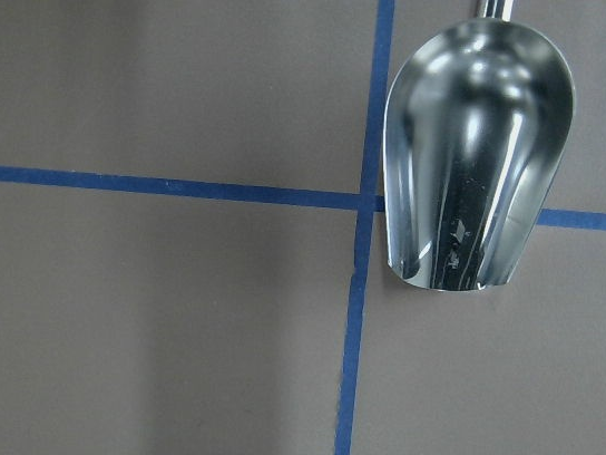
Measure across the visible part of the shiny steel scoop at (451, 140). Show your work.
True size ≈ 9.4 cm
Edges: (385, 121), (555, 170)
Size in the image = √((555 - 385)² + (170 - 121)²) = 177 px
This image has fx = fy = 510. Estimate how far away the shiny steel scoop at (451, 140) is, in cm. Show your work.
Distance from the camera = focal length · true size / size in the image = 510 · 9.4 / 177 = 27.1 cm
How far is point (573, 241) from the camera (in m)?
0.31
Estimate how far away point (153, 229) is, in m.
0.33
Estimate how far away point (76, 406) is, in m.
0.34
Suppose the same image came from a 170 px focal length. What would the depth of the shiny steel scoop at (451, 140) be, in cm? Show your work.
Distance from the camera = focal length · true size / size in the image = 170 · 9.4 / 177 = 9.0 cm
